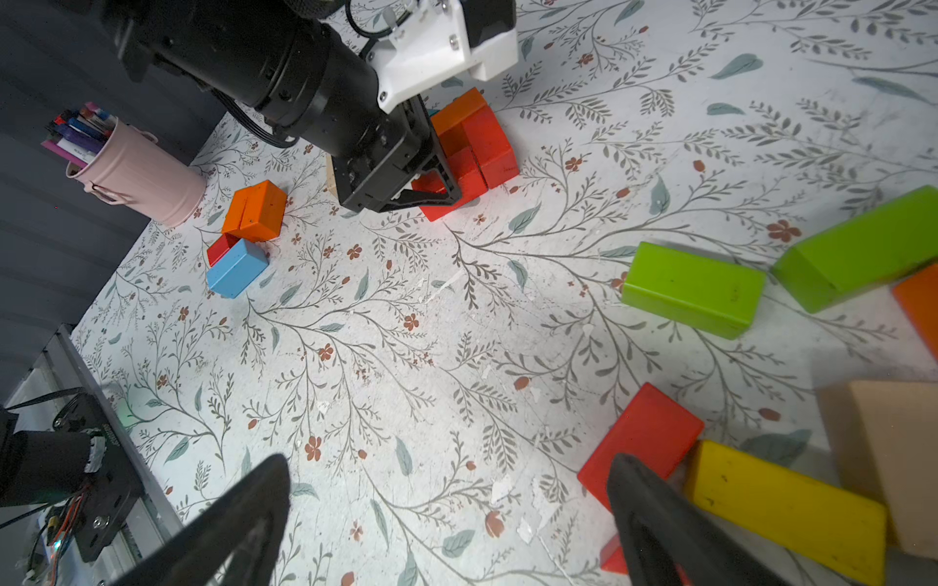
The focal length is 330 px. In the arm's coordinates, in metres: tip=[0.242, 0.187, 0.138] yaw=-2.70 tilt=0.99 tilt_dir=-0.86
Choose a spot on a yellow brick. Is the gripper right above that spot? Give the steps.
Yellow brick: at (782, 512)
Spot straight below the gripper: (533, 472)
Error right in the image ≈ 0.106 m
Error up in the image ≈ -0.012 m
Image right, in the arm's axes = (cos(yaw), sin(yaw)) = (cos(-2.70), sin(-2.70)) = (-0.904, -0.427)
Image up, in the arm's axes = (-sin(yaw), cos(yaw)) = (0.427, -0.904)
Move = error right × image right + error up × image up = 0.106 × (-0.904, -0.427) + (-0.012) × (0.427, -0.904) = (-0.101, -0.034) m
Goal = tip + move = (0.242, 0.187) + (-0.101, -0.034) = (0.141, 0.153) m
Distance to move = √((-0.101)² + (-0.034)²) = 0.107 m
Lined up (within 0.02 m)? 0.107 ≥ 0.02, so no
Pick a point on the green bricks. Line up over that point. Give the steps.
Green bricks: at (693, 289)
Spot straight below the gripper: (533, 472)
Error right in the image ≈ 0.101 m
Error up in the image ≈ 0.084 m
Image right, in the arm's axes = (cos(yaw), sin(yaw)) = (cos(-2.70), sin(-2.70)) = (-0.904, -0.427)
Image up, in the arm's axes = (-sin(yaw), cos(yaw)) = (0.427, -0.904)
Move = error right × image right + error up × image up = 0.101 × (-0.904, -0.427) + 0.084 × (0.427, -0.904) = (-0.055, -0.119) m
Goal = tip + move = (0.242, 0.187) + (-0.055, -0.119) = (0.187, 0.068) m
Distance to move = √((-0.055)² + (-0.119)²) = 0.131 m
Lined up to begin with (within 0.02 m)? 0.131 ≥ 0.02, so no
